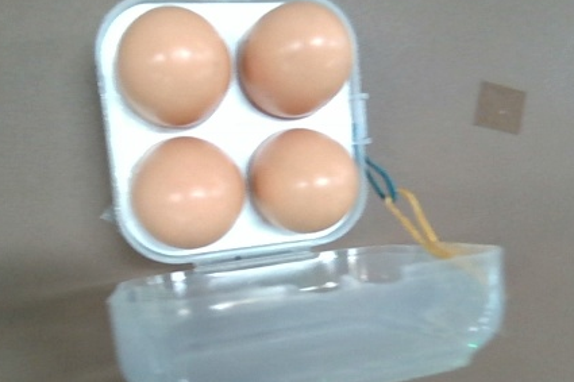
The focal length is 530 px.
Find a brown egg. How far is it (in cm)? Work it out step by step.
Position in the image: (173, 70)
Edges: (131, 25), (214, 108)
Size in pixels = sqrt((214 - 131)^2 + (108 - 25)^2) = 117 px
Physical size: about 4.0 cm
Depth = focal length * physical size / size in pixels = 530 * 4.0 / 117 = 18.1 cm
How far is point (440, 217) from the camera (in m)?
0.269
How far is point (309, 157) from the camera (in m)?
0.191
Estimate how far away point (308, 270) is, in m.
0.221
